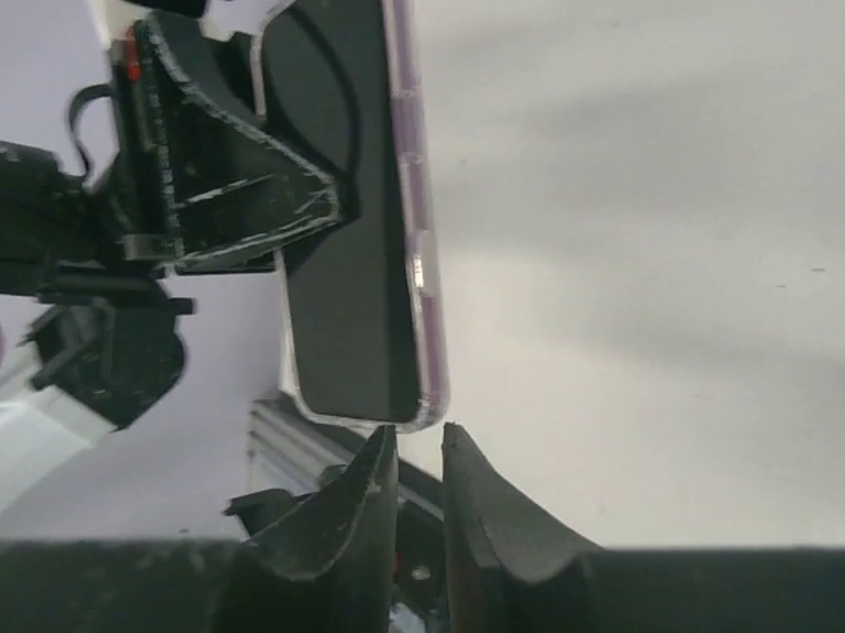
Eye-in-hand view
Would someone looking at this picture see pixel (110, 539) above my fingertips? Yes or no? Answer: No.
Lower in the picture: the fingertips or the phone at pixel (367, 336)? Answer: The fingertips.
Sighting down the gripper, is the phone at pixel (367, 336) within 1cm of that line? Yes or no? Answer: No.
